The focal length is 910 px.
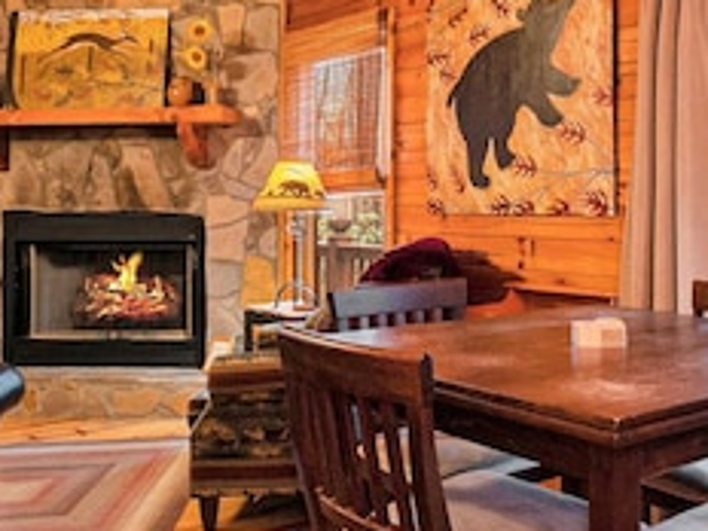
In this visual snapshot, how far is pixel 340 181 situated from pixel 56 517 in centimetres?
213

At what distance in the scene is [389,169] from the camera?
4654 millimetres

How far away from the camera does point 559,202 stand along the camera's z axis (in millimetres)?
3581

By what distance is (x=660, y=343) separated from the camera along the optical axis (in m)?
1.93

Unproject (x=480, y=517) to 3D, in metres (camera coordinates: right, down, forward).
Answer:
(0.25, 0.46, 1.72)

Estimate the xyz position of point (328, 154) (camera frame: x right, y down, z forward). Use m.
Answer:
(-0.12, -0.64, 5.19)

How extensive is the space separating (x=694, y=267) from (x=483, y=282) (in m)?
1.31

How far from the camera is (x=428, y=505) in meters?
1.45

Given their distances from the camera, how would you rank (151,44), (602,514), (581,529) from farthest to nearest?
(151,44) → (581,529) → (602,514)

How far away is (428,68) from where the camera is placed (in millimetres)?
4274

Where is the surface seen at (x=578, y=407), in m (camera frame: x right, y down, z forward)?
(0.35, 0.22, 1.38)

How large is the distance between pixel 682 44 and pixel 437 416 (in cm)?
179

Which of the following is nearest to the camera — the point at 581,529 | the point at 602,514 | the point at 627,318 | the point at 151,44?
the point at 602,514

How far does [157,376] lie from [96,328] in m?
0.58

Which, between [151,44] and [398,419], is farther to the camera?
[151,44]

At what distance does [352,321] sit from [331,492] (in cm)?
89

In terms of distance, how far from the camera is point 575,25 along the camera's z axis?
3.40 m

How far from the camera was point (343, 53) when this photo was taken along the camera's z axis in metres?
4.93

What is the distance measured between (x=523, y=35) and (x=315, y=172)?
4.96ft

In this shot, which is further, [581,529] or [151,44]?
[151,44]

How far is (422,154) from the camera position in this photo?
4450 mm

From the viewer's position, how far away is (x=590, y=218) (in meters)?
3.46
